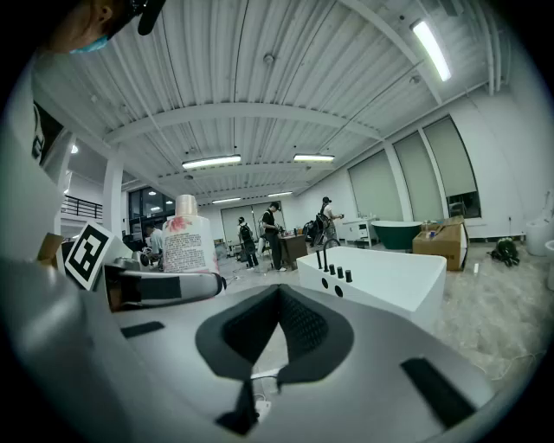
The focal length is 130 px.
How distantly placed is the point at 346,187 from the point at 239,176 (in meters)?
3.87

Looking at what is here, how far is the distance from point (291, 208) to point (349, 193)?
2.52 m

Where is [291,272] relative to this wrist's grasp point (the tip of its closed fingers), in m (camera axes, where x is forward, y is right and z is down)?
(2.828, 0.289, 1.133)

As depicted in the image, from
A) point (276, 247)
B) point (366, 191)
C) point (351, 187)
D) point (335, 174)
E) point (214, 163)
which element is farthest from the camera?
point (335, 174)

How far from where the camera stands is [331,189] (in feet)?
17.29

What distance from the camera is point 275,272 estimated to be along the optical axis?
3.10m

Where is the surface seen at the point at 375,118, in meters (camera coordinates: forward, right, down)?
(2.072, 2.156, -2.345)

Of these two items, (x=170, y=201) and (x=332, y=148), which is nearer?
(x=332, y=148)

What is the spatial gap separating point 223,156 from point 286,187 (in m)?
3.43

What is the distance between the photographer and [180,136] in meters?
1.78

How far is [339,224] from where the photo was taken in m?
4.39

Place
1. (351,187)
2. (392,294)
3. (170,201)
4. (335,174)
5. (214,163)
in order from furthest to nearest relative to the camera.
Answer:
(170,201) > (335,174) > (351,187) > (214,163) > (392,294)

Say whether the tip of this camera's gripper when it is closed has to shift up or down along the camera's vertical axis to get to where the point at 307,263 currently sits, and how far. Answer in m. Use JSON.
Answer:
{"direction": "down", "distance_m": 0.455}

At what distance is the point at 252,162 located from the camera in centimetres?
345.1

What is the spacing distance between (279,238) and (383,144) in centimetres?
390.2

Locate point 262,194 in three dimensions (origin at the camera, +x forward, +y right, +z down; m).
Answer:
(5.461, -0.700, -1.194)

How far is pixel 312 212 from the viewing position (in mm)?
5537

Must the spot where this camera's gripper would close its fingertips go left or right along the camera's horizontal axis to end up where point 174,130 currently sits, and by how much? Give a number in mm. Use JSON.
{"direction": "left", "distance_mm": 1775}

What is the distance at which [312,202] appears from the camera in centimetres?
559.0

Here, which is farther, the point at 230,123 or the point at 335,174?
the point at 335,174

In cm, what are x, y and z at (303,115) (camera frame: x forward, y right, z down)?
(187.0, 41.7, -184.4)

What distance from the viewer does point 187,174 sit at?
3.04m

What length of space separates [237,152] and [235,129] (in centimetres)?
79.7

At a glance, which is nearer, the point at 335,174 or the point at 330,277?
the point at 330,277

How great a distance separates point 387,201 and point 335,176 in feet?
7.59

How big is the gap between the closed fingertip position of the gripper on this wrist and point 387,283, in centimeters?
97.9

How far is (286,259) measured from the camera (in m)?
3.21
